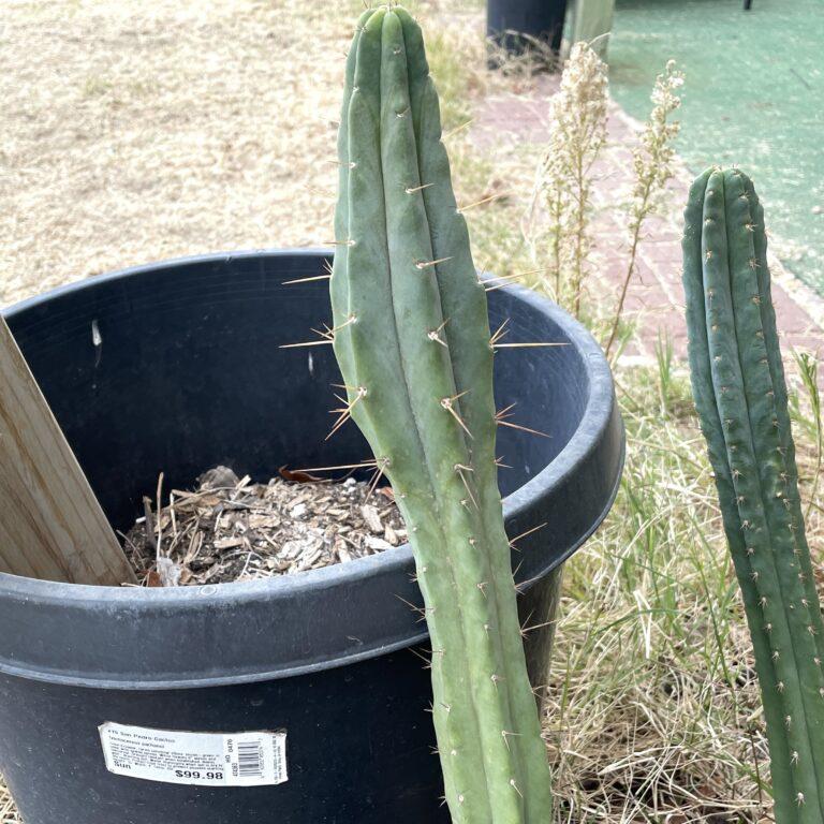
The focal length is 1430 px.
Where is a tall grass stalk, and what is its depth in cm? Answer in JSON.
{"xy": [649, 172], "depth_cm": 152.9}
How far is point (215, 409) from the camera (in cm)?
152.7
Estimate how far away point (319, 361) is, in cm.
152.9
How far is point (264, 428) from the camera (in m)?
1.554
